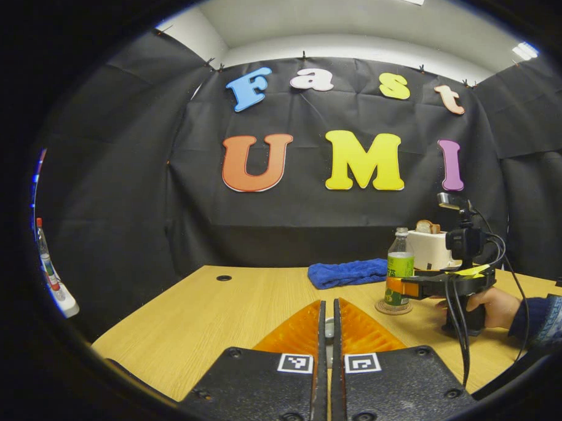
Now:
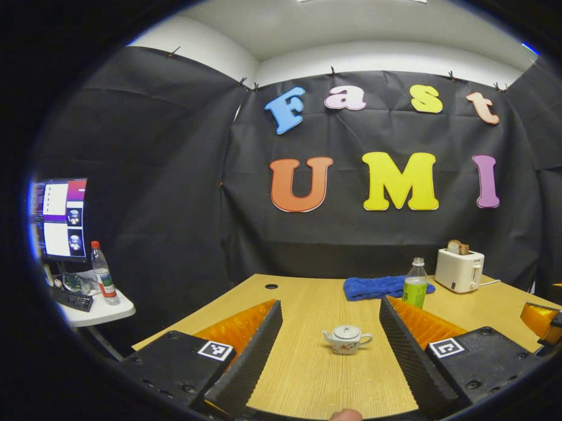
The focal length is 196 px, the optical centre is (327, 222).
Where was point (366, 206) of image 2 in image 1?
[328, 185]
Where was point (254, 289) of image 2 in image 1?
[204, 281]
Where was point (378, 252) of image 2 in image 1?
[342, 235]
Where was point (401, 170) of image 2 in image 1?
[365, 149]
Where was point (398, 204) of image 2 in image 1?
[363, 184]
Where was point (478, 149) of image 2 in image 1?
[442, 135]
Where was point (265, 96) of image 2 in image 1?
[229, 76]
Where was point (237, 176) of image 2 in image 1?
[187, 154]
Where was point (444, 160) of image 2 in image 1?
[409, 143]
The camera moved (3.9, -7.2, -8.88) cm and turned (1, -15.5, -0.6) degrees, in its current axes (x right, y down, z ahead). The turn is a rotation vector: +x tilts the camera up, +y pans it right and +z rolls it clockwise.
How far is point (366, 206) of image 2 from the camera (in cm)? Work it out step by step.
Same point in image 1: (328, 185)
Lens distortion: too large to triangulate
Depth ≈ 81.3 cm
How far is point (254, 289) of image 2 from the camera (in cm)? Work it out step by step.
Same point in image 1: (204, 281)
Lens distortion: too large to triangulate
Depth ≈ 67.3 cm
